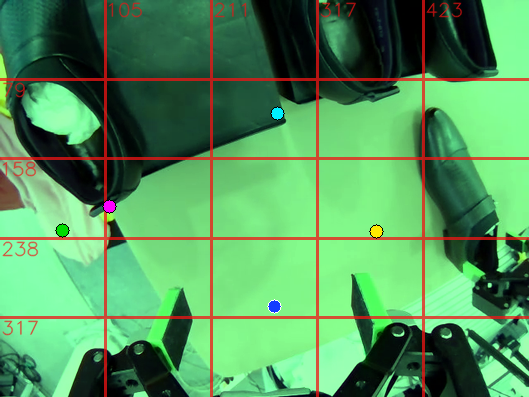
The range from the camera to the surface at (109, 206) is 7.6 inches.
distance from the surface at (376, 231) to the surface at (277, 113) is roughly 9.1 inches
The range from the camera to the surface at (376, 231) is 16.2 inches.
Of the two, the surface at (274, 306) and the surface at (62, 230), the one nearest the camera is the surface at (274, 306).
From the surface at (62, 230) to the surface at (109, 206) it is 30.6 inches.
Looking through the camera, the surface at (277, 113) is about 11.1 inches away.
